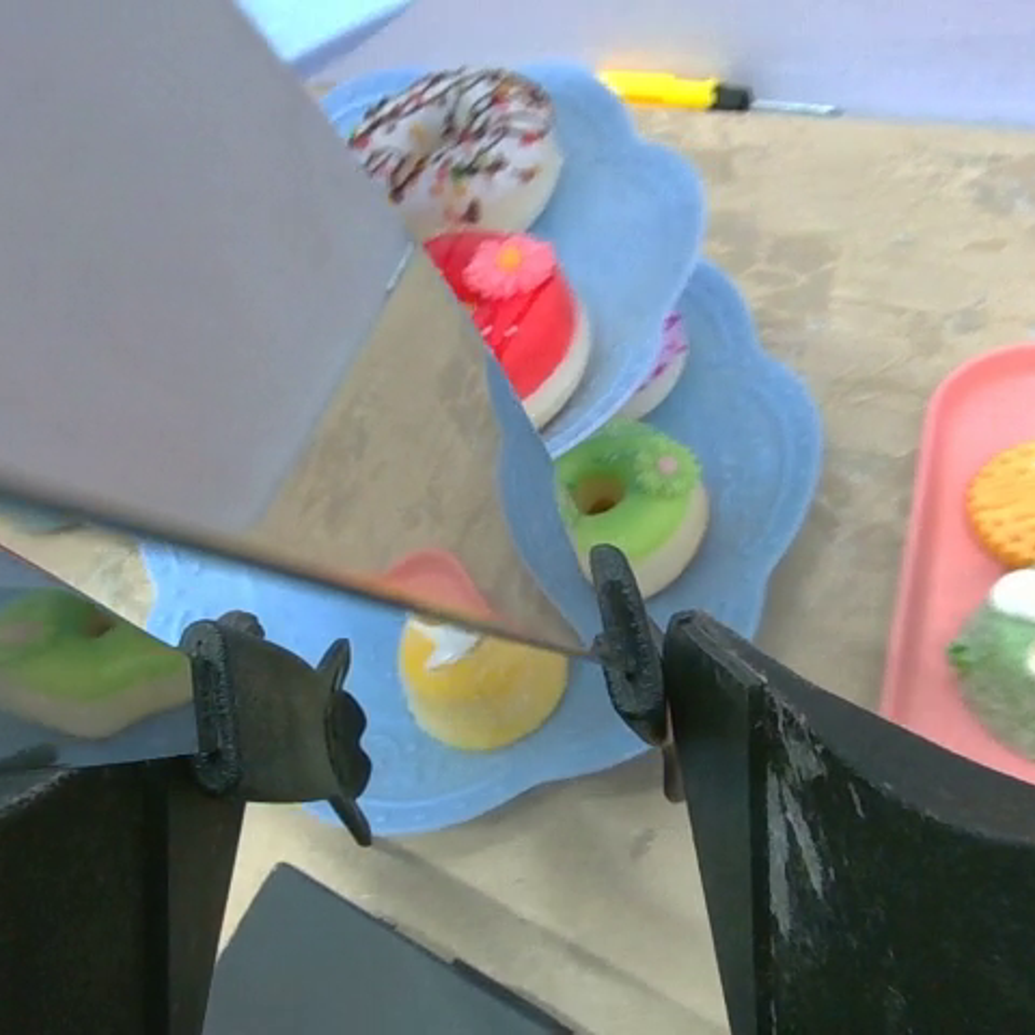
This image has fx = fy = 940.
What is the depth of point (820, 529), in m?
0.31
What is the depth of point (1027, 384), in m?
0.31
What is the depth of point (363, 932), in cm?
24.9
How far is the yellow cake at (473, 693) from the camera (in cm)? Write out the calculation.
Physical size ≈ 4.8 cm
Endpoints: (402, 678), (555, 711)
Size in pixels = sqrt((555 - 402)^2 + (711 - 678)^2) = 157 px
Distance from the camera = focal length * physical size / size in pixels = 940 * 4.8 / 157 = 28.7 cm
